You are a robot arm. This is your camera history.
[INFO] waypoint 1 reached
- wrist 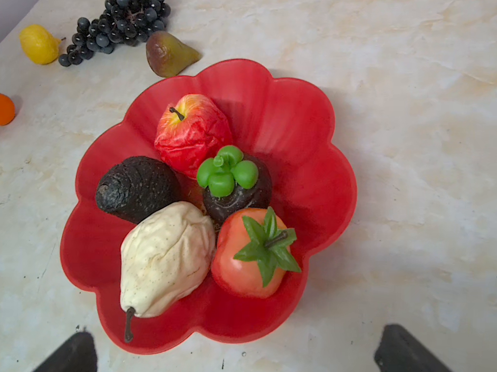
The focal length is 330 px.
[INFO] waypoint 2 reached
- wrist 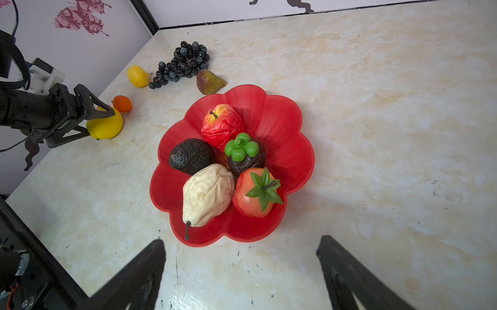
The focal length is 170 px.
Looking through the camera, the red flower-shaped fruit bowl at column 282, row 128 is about 11.1 inches away.
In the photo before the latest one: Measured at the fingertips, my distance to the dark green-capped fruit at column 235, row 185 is 6.5 inches.
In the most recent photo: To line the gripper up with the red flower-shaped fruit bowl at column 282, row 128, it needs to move 2.5 inches right.
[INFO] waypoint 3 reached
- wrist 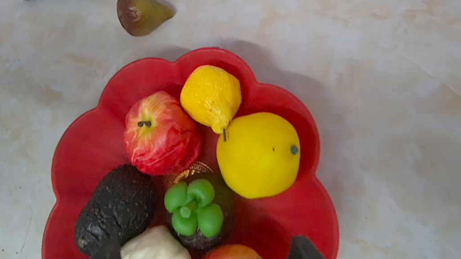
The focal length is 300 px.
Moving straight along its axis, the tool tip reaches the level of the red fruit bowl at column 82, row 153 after 7.1 inches.
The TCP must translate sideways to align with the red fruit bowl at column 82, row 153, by 4.9 inches left.
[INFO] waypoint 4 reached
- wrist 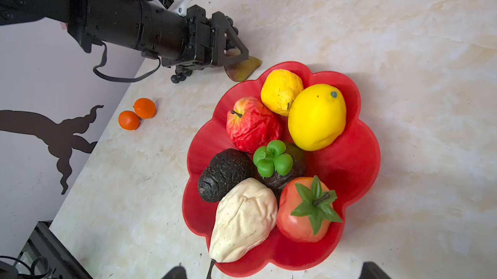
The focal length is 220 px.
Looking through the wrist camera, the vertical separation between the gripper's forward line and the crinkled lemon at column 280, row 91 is 1.3 inches up.
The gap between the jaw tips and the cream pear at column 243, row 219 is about 5.2 inches.
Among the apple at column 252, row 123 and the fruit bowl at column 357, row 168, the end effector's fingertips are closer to the fruit bowl.
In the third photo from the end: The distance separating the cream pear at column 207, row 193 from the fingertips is 5.3 inches.
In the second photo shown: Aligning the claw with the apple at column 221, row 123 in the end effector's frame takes 1.3 inches left and 0.1 inches up.
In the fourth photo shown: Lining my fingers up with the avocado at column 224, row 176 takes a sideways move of 2.4 inches left.
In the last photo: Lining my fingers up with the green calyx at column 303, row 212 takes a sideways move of 1.0 inches right.
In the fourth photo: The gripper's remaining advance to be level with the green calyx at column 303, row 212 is 3.4 inches.
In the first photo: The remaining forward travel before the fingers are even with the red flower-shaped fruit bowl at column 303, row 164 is 7.6 inches.
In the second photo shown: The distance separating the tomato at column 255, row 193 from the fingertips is 4.1 inches.
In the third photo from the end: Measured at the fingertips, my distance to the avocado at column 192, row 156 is 7.2 inches.
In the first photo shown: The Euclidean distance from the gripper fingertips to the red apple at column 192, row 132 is 8.0 inches.
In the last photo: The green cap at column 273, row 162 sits 6.0 inches from the gripper's fingertips.
